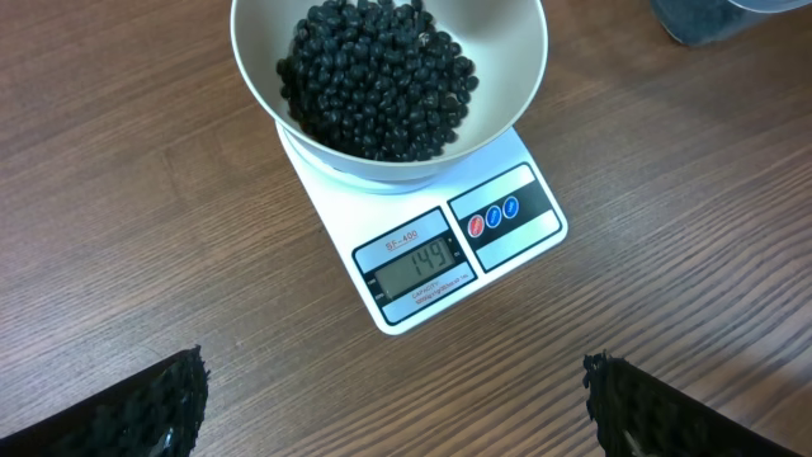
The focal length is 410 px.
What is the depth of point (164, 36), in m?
0.315
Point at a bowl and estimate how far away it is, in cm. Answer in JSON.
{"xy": [497, 27], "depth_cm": 26.2}
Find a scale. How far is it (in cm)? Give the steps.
Pixel: (433, 235)
Edge pixels: (330, 234), (517, 134)
Size in the image = √((517 - 330)² + (234 - 134)²) = 212 px
Actual size ≈ 15.0 cm
Distance = focal length · actual size / size in the image = 410 · 15.0 / 212 = 29.0 cm
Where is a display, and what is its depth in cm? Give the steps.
Pixel: (429, 259)
Edge pixels: (381, 286), (448, 250)
Size in the image = √((448 - 381)² + (286 - 250)²) = 76 px
Actual size ≈ 5.0 cm
Distance = focal length · actual size / size in the image = 410 · 5.0 / 76 = 27.0 cm
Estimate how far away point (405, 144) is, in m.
0.259
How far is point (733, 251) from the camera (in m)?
0.318
